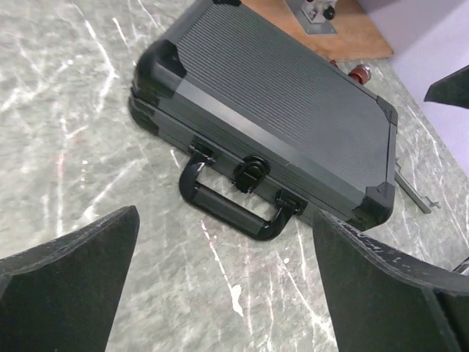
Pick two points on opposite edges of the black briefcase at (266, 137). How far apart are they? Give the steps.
True size ≈ 31.9 cm
Edge pixels: (143, 53), (386, 219)
Apparent size = √((386 − 143)² + (219 − 53)²) = 294 px
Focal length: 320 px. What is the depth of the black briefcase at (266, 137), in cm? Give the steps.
Distance from the camera = focal length × true size / apparent size = 320 × 31.9 / 294 = 34.7 cm
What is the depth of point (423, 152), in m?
0.637
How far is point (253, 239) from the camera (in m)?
0.390
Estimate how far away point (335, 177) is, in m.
0.351
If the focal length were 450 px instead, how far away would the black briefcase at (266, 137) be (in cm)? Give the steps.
Distance from the camera = focal length × true size / apparent size = 450 × 31.9 / 294 = 48.8 cm
